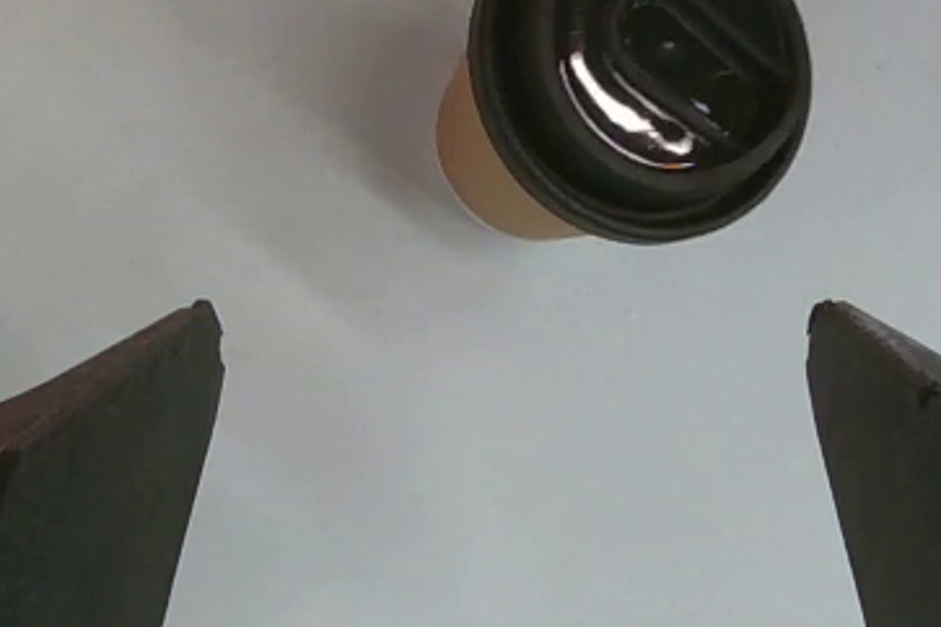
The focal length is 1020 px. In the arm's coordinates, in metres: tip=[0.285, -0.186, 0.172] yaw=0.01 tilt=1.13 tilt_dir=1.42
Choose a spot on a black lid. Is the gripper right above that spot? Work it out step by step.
Black lid: pixel (636, 55)
Going straight down, the gripper lands at: (342, 390)
Offset right in the image ≈ 0.049 m
Offset up in the image ≈ 0.072 m
Image right, in the arm's axes = (cos(yaw), sin(yaw)) = (cos(0.01), sin(0.01)) = (1.000, 0.010)
Image up, in the arm's axes = (-sin(yaw), cos(yaw)) = (-0.010, 1.000)
Move = offset right * image right + offset up * image up = 0.049 * (1.000, 0.010) + 0.072 * (-0.010, 1.000) = (0.048, 0.072) m
New position = tip + move = (0.285, -0.186) + (0.048, 0.072) = (0.333, -0.114) m
Length of the move = sqrt(0.048^2 + 0.072^2) = 0.087 m
Lined up (within 0.02 m)? 0.087 >= 0.02, so no
